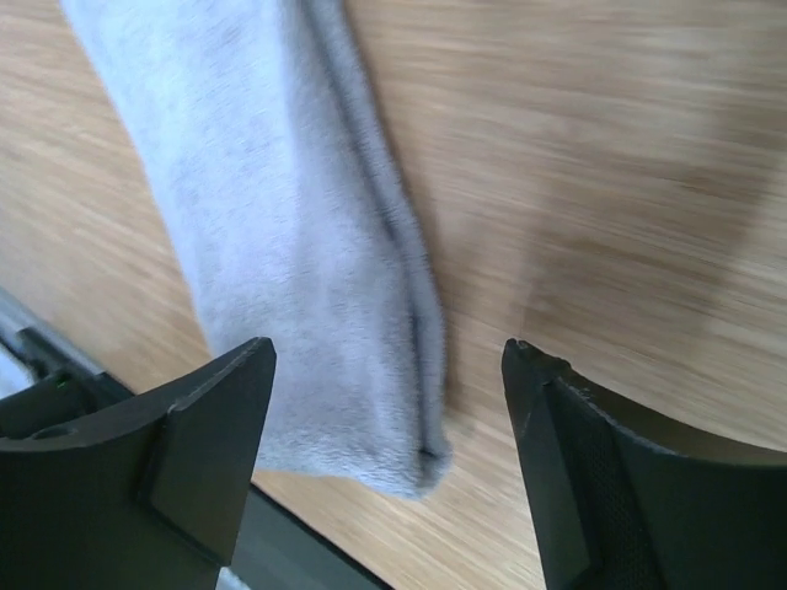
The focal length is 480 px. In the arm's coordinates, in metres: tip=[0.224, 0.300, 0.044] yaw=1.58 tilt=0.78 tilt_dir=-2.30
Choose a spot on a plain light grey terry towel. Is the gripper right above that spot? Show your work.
Plain light grey terry towel: pixel (241, 97)
Where the gripper would land: (428, 325)
Error right in the image ≈ -0.077 m
Error up in the image ≈ 0.074 m
Image right, in the arm's axes = (cos(yaw), sin(yaw)) = (cos(1.58), sin(1.58)) = (-0.009, 1.000)
Image up, in the arm's axes = (-sin(yaw), cos(yaw)) = (-1.000, -0.009)
Move = error right * image right + error up * image up = -0.077 * (-0.009, 1.000) + 0.074 * (-1.000, -0.009) = (-0.073, -0.078) m
New position = tip + move = (0.224, 0.300) + (-0.073, -0.078) = (0.151, 0.222) m
Length of the move = sqrt((-0.073)^2 + (-0.078)^2) = 0.107 m
Lined up (within 0.02 m)? 0.107 >= 0.02, so no
